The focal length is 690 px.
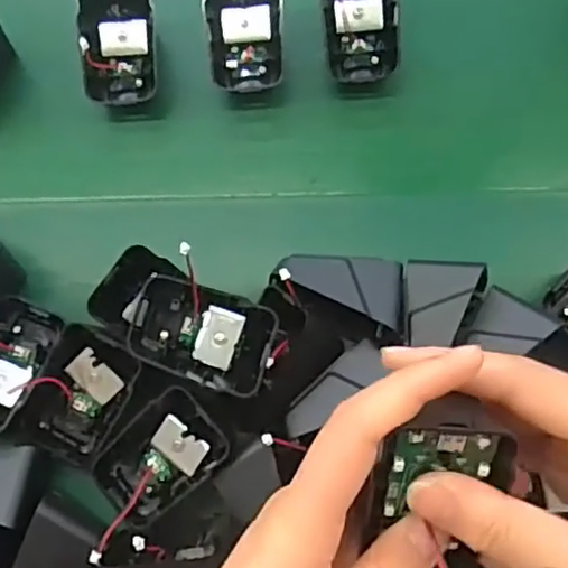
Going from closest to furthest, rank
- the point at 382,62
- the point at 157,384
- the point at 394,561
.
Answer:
the point at 394,561
the point at 157,384
the point at 382,62

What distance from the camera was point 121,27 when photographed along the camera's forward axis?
408mm

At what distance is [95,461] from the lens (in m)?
0.351

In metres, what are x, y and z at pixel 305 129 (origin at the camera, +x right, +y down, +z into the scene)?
(0.013, -0.094, 0.417)

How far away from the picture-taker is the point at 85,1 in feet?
1.310

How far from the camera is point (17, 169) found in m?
0.437

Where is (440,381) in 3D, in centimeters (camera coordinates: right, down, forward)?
(4.8, 3.0, 21.1)

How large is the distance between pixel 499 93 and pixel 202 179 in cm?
18.9

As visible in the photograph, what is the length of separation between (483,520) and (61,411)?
0.236m

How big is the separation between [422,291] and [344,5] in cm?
18.1

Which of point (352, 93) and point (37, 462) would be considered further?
point (352, 93)

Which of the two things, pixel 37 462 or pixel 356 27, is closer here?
pixel 37 462

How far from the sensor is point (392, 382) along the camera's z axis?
8.38 inches

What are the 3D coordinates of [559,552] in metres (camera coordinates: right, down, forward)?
(0.086, 0.084, 0.216)

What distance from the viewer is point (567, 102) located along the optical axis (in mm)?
412

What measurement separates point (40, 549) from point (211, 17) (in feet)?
0.979

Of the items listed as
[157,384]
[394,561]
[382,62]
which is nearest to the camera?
[394,561]

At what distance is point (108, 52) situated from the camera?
409 millimetres

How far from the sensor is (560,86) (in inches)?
16.47

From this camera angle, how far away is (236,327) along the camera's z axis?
0.340m

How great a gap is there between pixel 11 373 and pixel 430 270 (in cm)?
22.5

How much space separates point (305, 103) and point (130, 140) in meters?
0.112

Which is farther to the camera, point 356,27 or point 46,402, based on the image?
point 356,27
